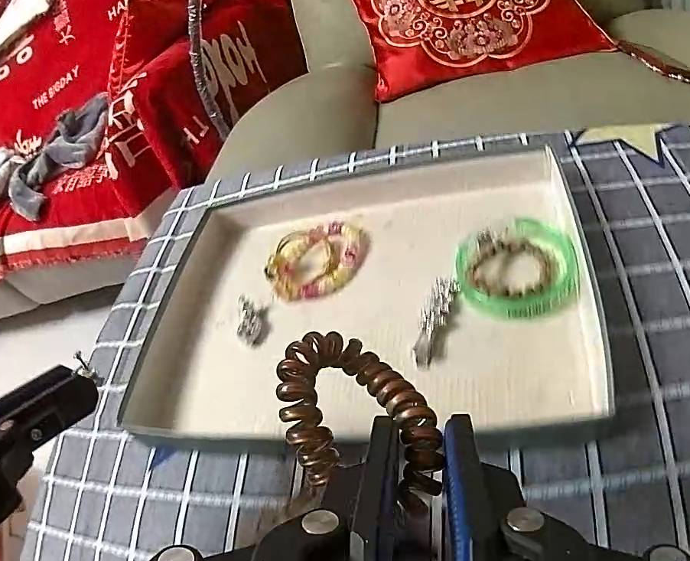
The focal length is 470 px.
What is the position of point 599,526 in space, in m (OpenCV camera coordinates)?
(0.113, 0.112, 0.170)

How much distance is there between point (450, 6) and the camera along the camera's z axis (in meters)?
0.688

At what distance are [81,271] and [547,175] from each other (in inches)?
49.25

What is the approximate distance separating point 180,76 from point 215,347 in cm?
70.0

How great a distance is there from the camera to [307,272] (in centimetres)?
34.5

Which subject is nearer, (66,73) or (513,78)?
(513,78)

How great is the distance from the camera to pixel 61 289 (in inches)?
50.80

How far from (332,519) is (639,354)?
0.216 metres

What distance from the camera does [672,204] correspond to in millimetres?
274

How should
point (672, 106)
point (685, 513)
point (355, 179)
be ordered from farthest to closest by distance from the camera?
1. point (672, 106)
2. point (355, 179)
3. point (685, 513)

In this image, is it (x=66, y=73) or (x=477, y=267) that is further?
(x=66, y=73)

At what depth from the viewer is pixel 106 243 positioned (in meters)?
1.040

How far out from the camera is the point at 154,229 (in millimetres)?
920

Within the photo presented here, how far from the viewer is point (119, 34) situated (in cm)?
86.1

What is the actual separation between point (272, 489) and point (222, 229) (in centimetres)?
24.3

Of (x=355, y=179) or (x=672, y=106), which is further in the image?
(x=672, y=106)

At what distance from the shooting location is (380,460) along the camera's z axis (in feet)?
0.306

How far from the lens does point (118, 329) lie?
0.395 m

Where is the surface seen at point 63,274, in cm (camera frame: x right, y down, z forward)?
(-83.6, -3.2, 121.0)

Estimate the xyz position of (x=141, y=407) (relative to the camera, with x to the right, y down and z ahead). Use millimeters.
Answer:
(-143, 84, 296)

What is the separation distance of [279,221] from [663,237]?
0.302 metres

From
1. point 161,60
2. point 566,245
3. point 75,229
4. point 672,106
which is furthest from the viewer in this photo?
point 75,229

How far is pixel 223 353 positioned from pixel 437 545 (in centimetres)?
19.6
